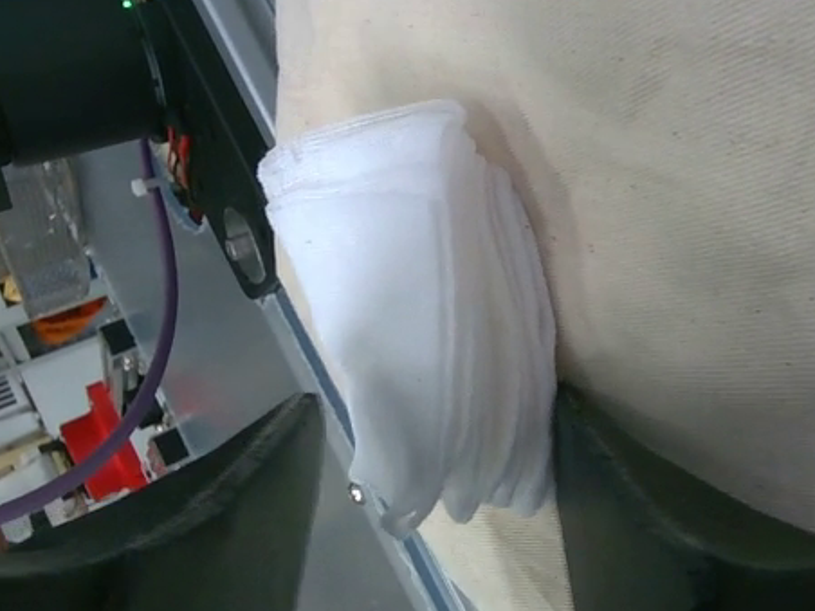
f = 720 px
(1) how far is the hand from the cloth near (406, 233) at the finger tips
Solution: 4.1 centimetres.
